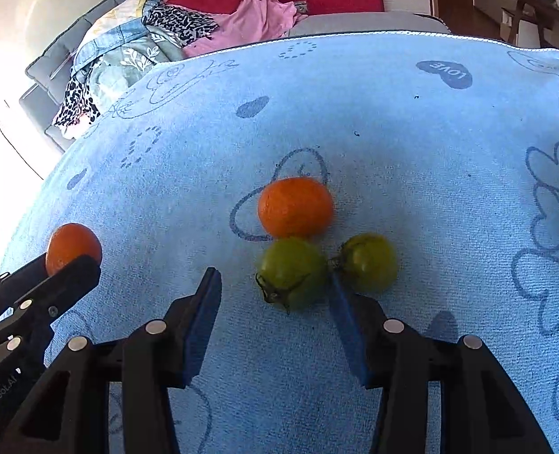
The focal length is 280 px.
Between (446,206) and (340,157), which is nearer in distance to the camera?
(446,206)

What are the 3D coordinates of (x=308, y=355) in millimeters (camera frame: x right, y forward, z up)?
(14, 120, -61)

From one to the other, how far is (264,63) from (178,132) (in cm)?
16.0

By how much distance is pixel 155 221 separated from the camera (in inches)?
7.69

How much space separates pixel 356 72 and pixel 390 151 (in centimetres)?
13.6

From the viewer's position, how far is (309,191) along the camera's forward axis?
0.135 metres

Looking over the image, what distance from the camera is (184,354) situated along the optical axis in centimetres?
7.2

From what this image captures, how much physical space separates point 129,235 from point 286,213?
5.30 inches

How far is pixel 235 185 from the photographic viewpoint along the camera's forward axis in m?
0.197

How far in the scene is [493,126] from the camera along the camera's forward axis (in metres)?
0.164

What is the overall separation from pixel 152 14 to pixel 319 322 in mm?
1462

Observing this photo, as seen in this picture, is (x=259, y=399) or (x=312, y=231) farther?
(x=312, y=231)

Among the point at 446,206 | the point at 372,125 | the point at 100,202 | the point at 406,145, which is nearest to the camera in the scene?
the point at 446,206

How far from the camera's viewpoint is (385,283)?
11.6 cm

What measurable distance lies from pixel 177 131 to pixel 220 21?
1212 mm

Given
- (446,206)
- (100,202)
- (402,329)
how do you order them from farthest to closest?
(100,202) > (446,206) > (402,329)

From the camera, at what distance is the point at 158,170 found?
230mm

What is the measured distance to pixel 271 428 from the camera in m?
0.102

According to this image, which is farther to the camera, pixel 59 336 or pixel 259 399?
pixel 59 336

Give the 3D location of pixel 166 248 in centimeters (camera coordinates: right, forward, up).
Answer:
(-7.7, 17.8, -1.6)

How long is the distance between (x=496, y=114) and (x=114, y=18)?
4.875 ft

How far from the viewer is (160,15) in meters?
0.931

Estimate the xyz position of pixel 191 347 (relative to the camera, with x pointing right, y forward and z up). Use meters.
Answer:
(-0.027, 0.077, -0.038)
